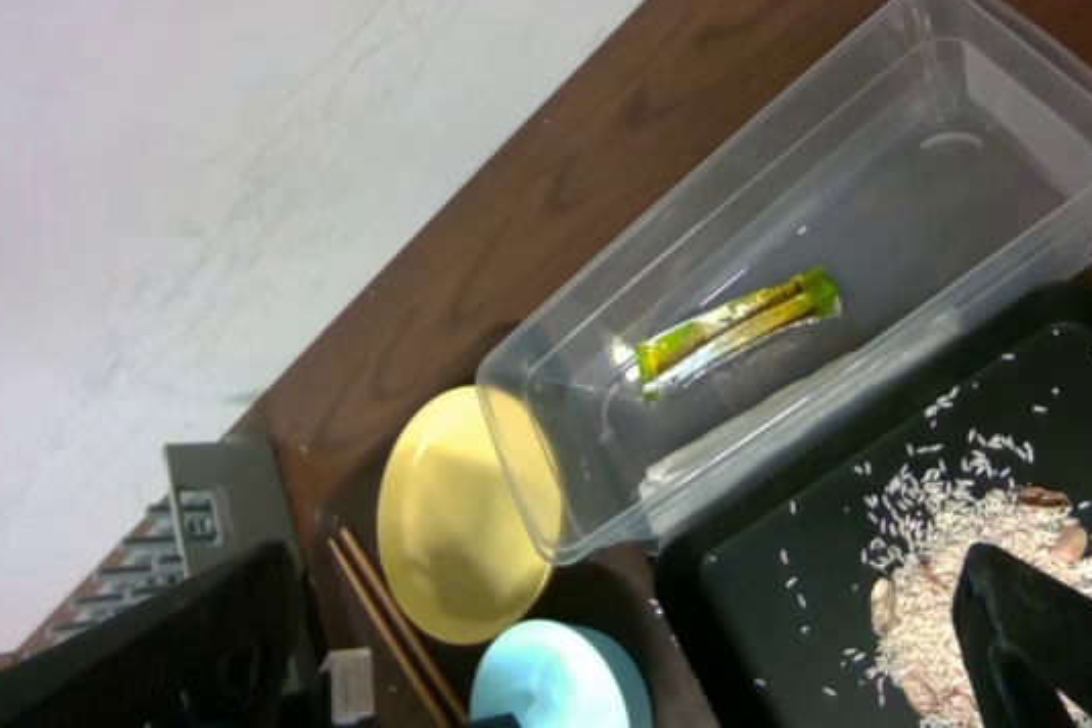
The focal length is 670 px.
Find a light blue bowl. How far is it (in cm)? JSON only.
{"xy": [559, 677], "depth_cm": 41.9}
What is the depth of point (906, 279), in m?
0.363
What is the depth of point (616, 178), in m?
0.494
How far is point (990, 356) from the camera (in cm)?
33.3
